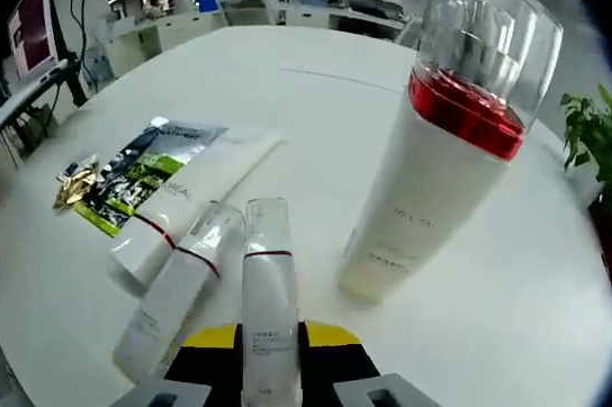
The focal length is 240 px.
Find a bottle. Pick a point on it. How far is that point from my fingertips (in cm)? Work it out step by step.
Where the fingertips would meet: at (292, 316), depth: about 12.8 cm
Bottle: at (270, 318), depth: about 10.7 cm
Ahead = object depth - fingertip depth = 10.7 - 12.8 = -2.1 cm
Right of the fingertips: about -1.2 cm
Down from the fingertips: about -0.8 cm
Straight-line distance = sqrt(ahead^2 + right^2 + down^2) = sqrt((-2.1)^2 + (-1.2)^2 + (-0.8)^2) = 2.5 cm
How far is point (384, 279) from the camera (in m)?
0.11
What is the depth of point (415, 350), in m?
0.12
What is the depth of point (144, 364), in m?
0.10
